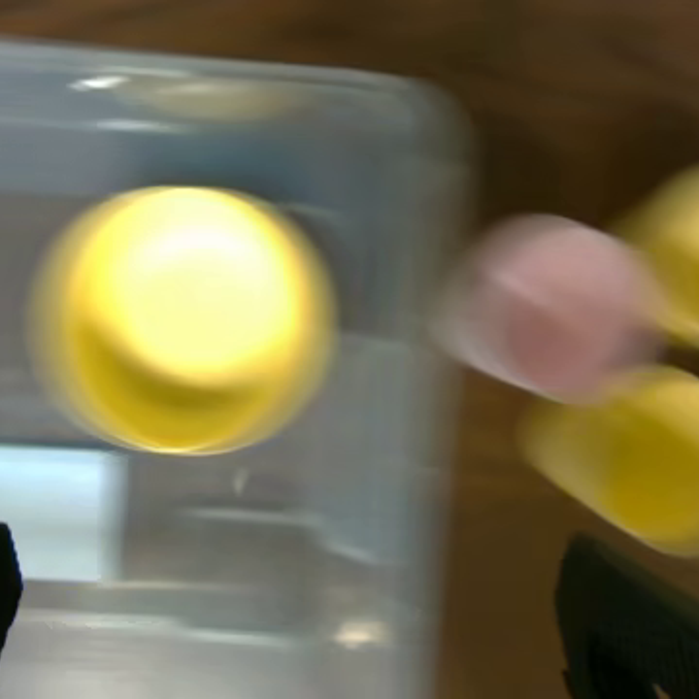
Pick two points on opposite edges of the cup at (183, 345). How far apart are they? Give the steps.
Physical span ≈ 11.9 cm
Opposite edges: (183, 187), (183, 453)
Span in pixels = 453 − 187 = 266 px
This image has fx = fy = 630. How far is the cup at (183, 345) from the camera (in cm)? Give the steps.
Distance from the camera = focal length × physical span / span in pixels = 630 × 11.9 / 266 = 28.2 cm
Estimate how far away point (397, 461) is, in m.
0.35
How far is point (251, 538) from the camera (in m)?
0.35
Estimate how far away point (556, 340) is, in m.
0.28
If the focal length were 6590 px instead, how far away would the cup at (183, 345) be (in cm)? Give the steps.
Distance from the camera = focal length × physical span / span in pixels = 6590 × 11.9 / 266 = 294.8 cm
